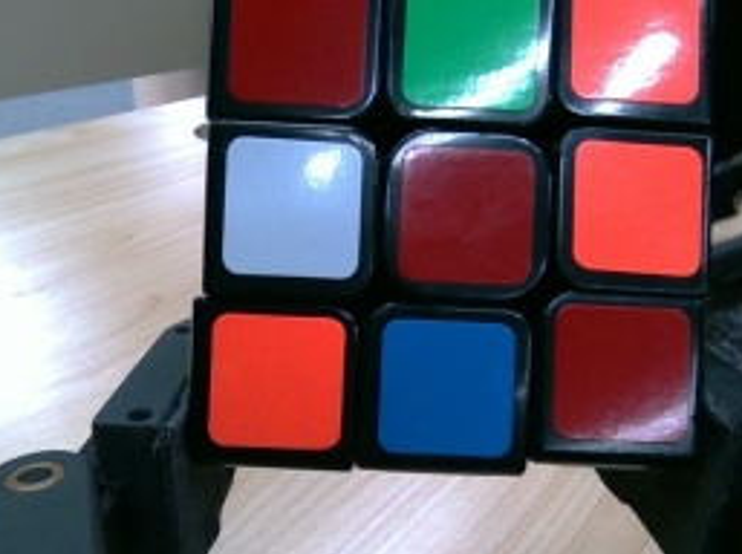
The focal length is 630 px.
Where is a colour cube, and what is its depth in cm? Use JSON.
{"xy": [457, 226], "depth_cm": 7.4}
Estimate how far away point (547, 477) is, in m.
0.234
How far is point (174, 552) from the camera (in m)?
0.075
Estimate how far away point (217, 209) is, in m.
0.074
